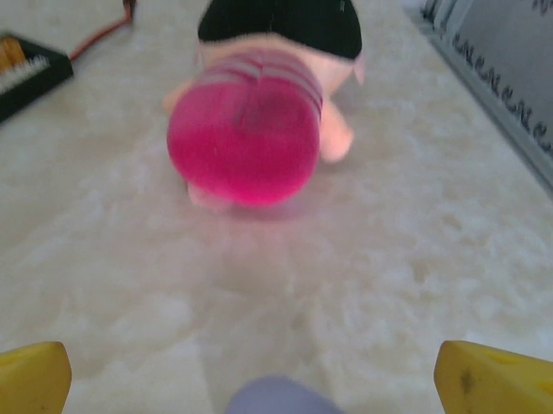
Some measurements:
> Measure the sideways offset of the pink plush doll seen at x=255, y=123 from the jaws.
right: 2 millimetres
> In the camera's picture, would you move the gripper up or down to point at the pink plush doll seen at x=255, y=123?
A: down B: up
B
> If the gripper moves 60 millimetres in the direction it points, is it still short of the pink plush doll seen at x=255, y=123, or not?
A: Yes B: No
A
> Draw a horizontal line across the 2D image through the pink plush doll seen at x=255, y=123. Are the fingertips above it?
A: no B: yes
A
